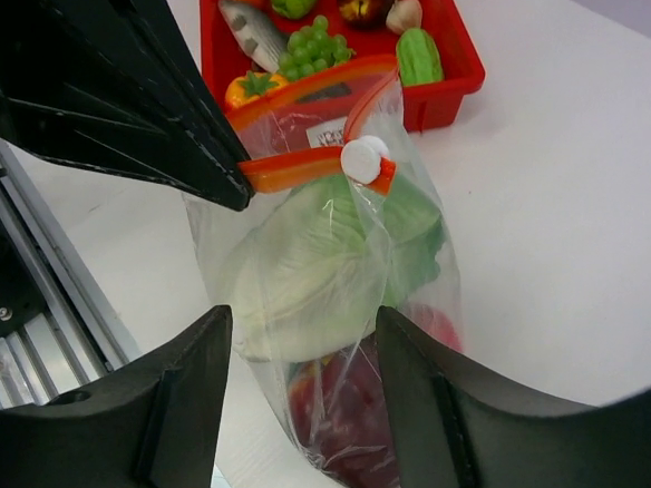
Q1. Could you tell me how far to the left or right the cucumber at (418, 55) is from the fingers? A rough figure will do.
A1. About 13 cm right, I think.

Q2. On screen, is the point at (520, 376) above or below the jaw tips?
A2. The point at (520, 376) appears below the jaw tips in the image.

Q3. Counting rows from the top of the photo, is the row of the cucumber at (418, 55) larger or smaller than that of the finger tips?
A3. The row number is smaller for the cucumber at (418, 55).

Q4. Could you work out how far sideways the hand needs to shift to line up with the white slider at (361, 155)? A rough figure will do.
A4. 2 cm right, roughly.

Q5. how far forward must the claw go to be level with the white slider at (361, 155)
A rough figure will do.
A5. The white slider at (361, 155): 5 cm.

